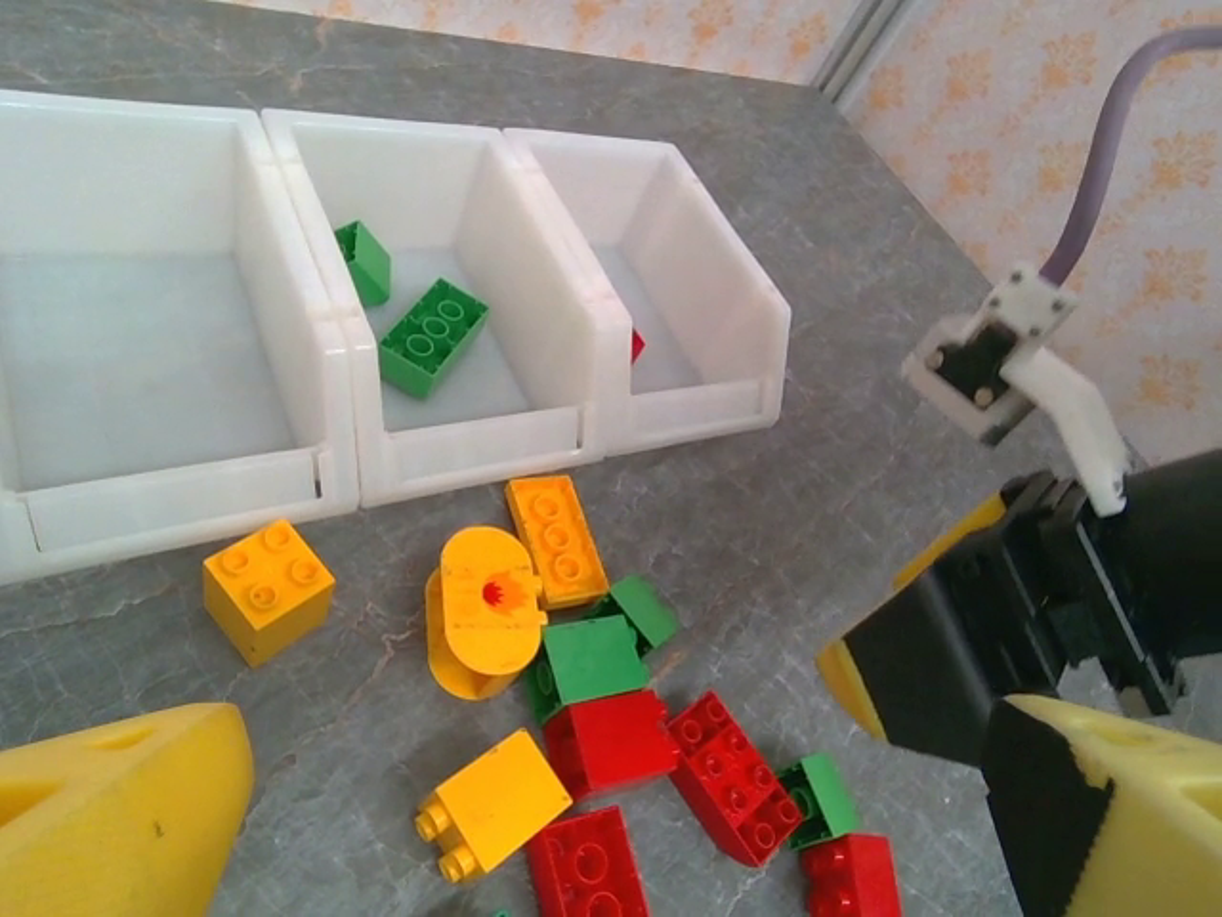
Q: With image x growing to the right, if the target is the green lego near (812,782) and the gripper is at the orange-yellow brick near (270,587), is the error (target x minus gripper x) negative or positive?
A: positive
Q: In a swap of the orange-yellow brick near (270,587) and the green lego near (812,782), is the orange-yellow brick near (270,587)'s trip across the image toward the left or right?
A: right
Q: Panning which way, right or left, would carry the green brick near (426,342) out of view before it ever reaches the centre?
A: right
Q: Moving the green brick near (426,342) away from the photo's centre by pulling: which side is the puller on, left or right?
A: left
